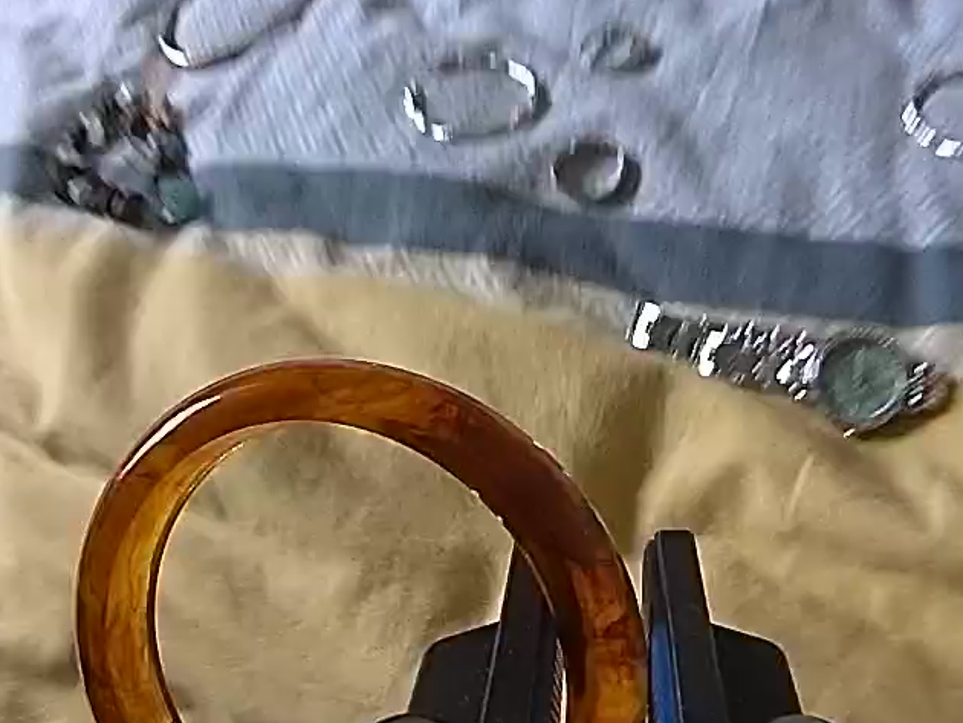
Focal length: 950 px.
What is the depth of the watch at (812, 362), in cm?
22.1
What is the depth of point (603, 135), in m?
0.262
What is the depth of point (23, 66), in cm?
33.9
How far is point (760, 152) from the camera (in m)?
0.251
